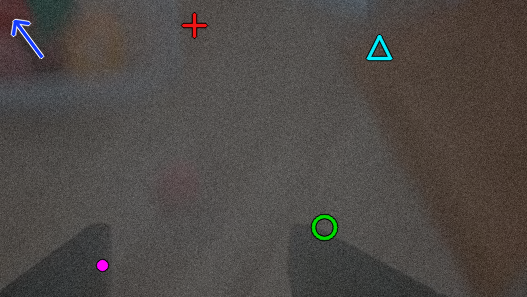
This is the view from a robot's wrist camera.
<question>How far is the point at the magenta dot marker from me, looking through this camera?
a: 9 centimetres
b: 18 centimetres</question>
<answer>a</answer>
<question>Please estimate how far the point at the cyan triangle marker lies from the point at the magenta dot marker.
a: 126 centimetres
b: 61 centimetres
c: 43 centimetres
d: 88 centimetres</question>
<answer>c</answer>
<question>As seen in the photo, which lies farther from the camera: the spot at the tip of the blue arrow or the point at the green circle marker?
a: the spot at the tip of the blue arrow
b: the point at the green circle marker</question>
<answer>b</answer>
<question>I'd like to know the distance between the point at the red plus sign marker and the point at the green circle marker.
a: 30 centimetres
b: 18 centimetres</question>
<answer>b</answer>
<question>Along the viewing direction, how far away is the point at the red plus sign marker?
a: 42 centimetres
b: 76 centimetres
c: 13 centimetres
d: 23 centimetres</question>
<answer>a</answer>
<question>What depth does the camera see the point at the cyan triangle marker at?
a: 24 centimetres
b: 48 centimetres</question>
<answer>b</answer>
